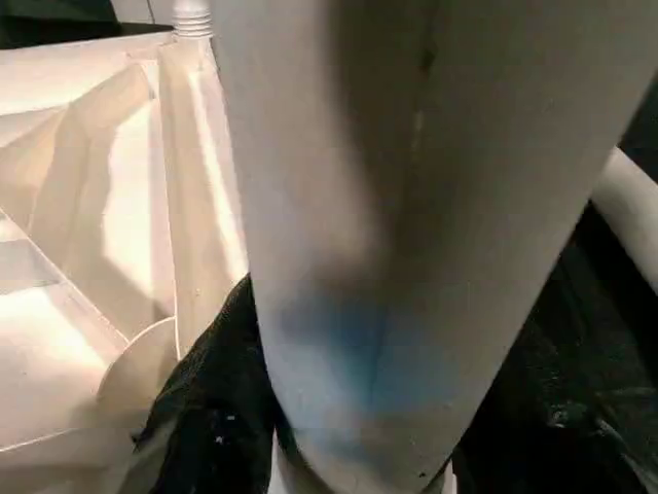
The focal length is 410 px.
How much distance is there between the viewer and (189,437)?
0.061m

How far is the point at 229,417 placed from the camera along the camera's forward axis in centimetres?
6.6

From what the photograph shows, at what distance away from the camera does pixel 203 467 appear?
0.191 feet

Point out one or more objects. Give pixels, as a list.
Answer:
- leg [380,205]

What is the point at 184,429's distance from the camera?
0.204 ft
